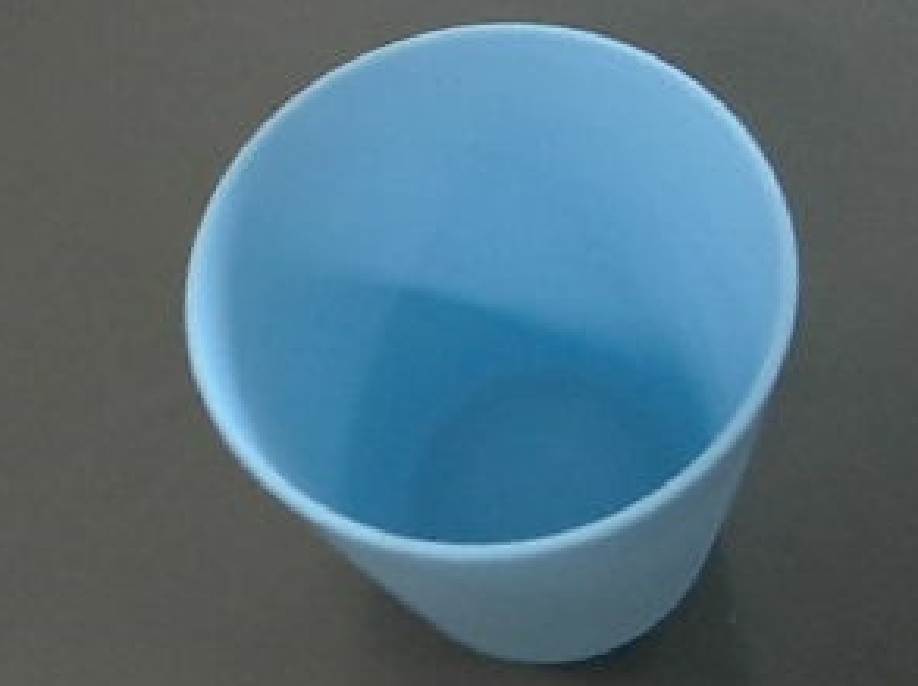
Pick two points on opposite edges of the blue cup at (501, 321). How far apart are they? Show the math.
Actual span ≈ 7.7 cm
Edge pixels: (223, 182), (749, 446)
Span in pixels = sqrt((749 - 223)^2 + (446 - 182)^2) = 589 px
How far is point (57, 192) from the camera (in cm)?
30.8
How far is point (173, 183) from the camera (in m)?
0.304
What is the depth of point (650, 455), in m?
0.248
